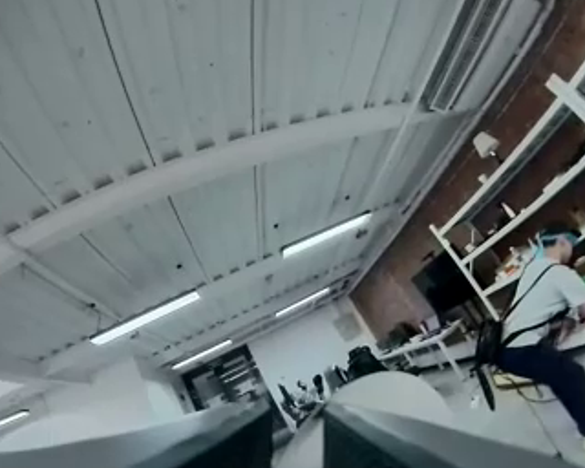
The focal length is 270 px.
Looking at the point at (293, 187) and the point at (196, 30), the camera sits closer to the point at (196, 30).
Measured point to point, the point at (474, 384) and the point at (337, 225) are 8.8 feet apart.
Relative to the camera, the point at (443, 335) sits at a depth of 11.1 feet.
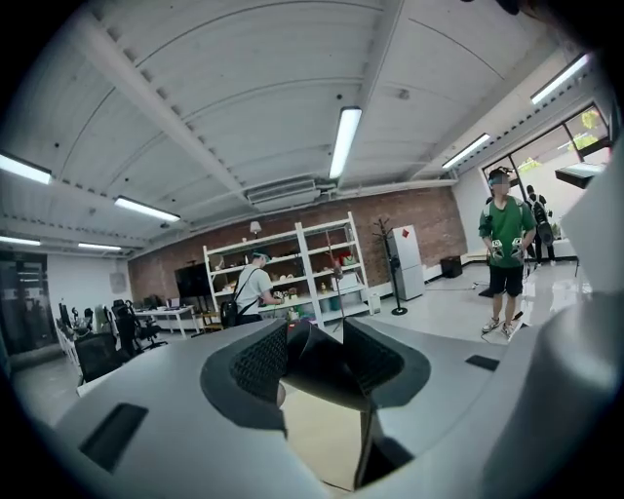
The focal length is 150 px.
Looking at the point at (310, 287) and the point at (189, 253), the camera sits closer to the point at (310, 287).
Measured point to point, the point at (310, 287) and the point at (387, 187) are 8.8 feet apart.
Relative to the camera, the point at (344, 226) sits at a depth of 10.2 feet.
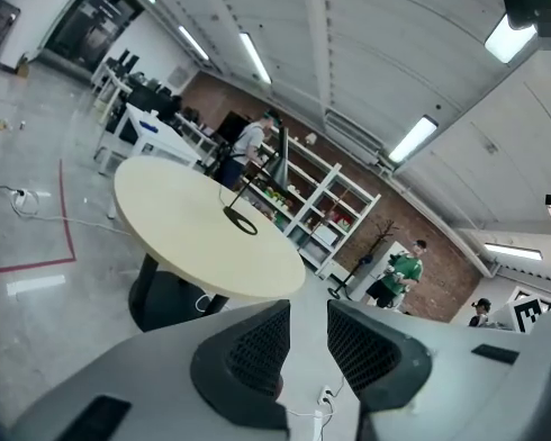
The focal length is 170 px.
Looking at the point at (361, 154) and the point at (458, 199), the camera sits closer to the point at (458, 199).
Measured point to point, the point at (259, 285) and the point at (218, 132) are 14.8 feet apart.
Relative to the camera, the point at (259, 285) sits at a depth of 1.6 feet.
